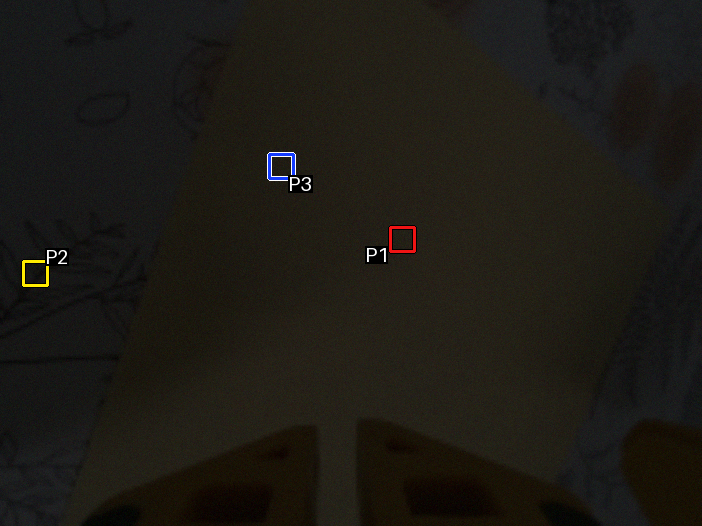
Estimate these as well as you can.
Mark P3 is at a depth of 10 cm.
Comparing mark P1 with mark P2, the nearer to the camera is mark P2.
